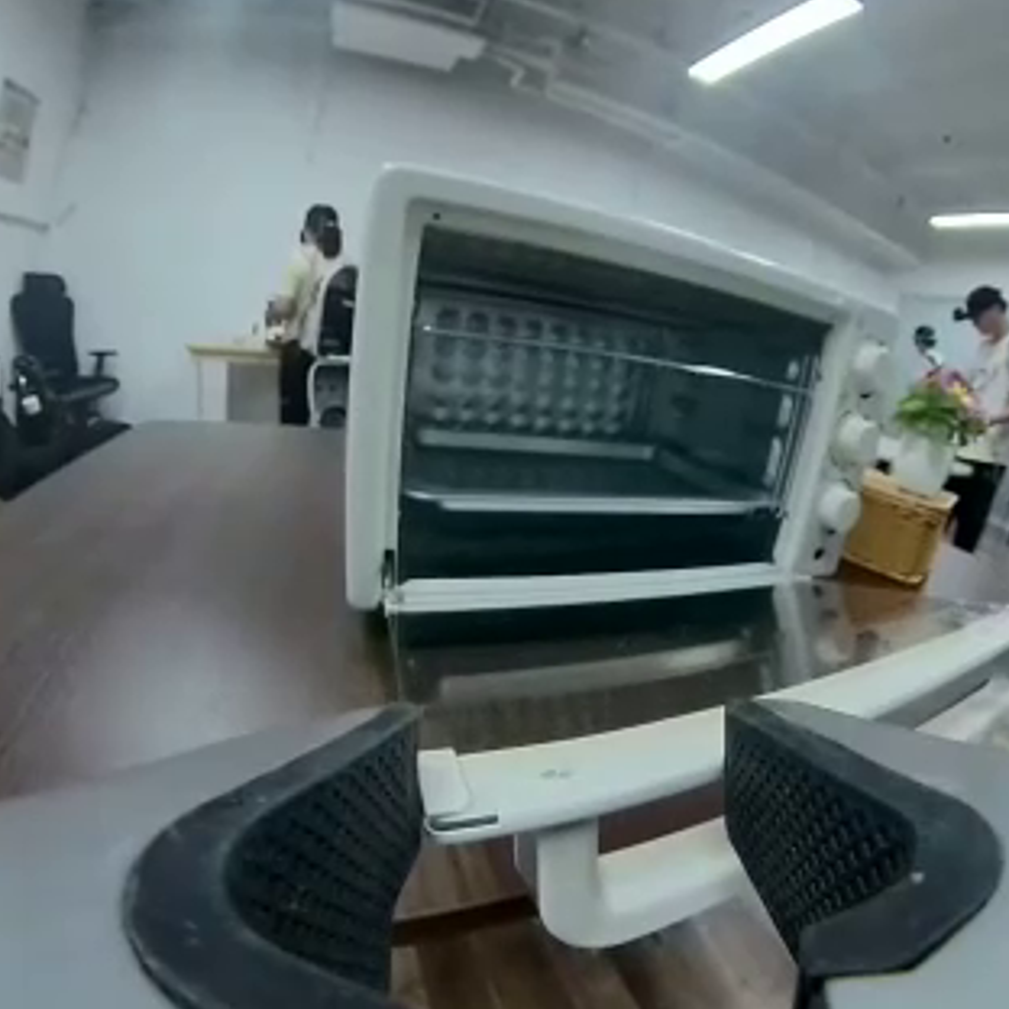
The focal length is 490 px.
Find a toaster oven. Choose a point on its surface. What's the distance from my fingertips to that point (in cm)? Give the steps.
Where the fingertips would meet: at (604, 694), depth ≈ 11.0 cm
Toaster oven: at (593, 405), depth ≈ 56.3 cm
Forward = object depth − fingertip depth = 56.3 − 11.0 = 45.3 cm
Right of the fingertips ≈ 1.8 cm
Down from the fingertips ≈ -12.6 cm
Total distance = √(forward² + right² + down²) = √(45.3² + 1.8² + (-12.6)²) = 47.1 cm
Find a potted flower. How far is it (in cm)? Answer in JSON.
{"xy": [936, 418], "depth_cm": 47.0}
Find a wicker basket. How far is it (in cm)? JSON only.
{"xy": [900, 525], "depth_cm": 49.0}
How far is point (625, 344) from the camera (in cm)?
54.7
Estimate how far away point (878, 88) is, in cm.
287.0
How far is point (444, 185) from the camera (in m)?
0.224
